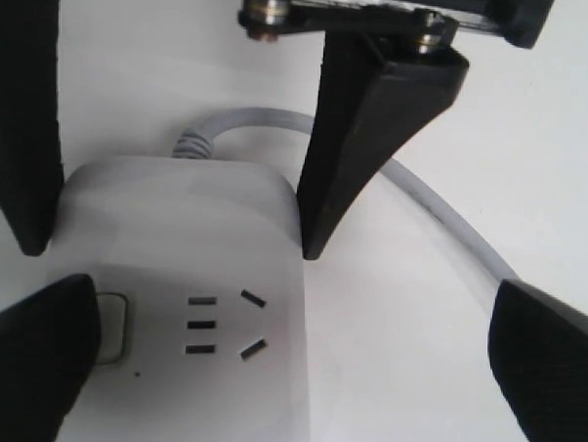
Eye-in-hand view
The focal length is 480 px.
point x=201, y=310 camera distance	138 mm.
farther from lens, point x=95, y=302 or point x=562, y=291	Point x=562, y=291.
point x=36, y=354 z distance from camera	96 mm.
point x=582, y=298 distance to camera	202 mm.
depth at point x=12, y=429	89 mm.
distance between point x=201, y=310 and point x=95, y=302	29 mm.
